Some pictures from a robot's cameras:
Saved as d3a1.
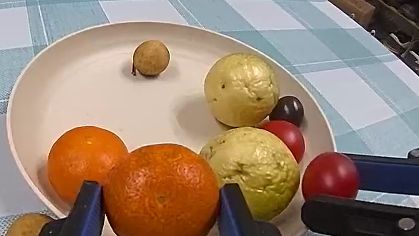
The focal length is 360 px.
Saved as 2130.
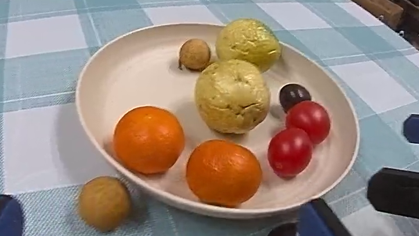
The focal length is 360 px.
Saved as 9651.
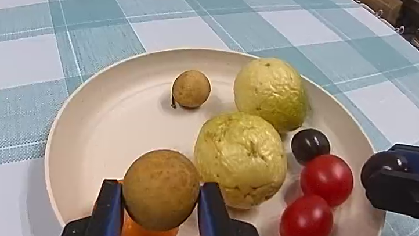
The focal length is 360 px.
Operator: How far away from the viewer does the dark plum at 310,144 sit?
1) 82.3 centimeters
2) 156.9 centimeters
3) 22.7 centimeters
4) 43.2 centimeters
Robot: 3
